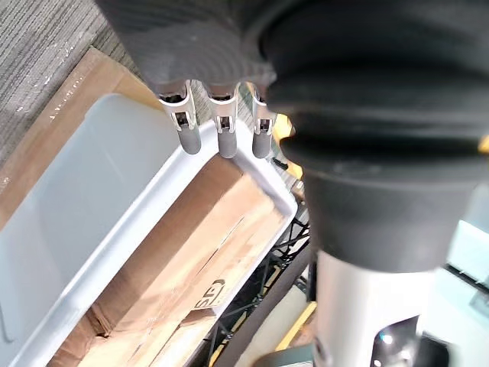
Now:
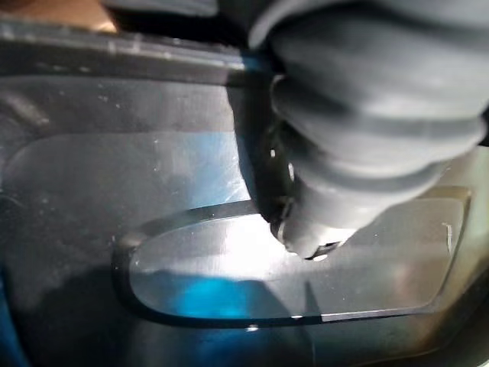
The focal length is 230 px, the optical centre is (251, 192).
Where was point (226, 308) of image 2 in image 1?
out of view
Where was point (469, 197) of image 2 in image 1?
out of view
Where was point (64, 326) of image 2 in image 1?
out of view
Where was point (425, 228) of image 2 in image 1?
out of view
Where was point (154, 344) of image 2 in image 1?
out of view
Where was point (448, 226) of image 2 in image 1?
out of view
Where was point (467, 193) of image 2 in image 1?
out of view
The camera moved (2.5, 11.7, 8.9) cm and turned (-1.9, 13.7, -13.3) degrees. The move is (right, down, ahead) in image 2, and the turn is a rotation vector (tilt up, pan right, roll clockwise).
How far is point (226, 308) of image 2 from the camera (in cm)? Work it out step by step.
Match in image 1: out of view, so can't triangulate
Depth by eye ≈ 12.4 cm
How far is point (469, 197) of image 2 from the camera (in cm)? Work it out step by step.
Match in image 1: out of view, so can't triangulate
Depth by eye ≈ 12.2 cm
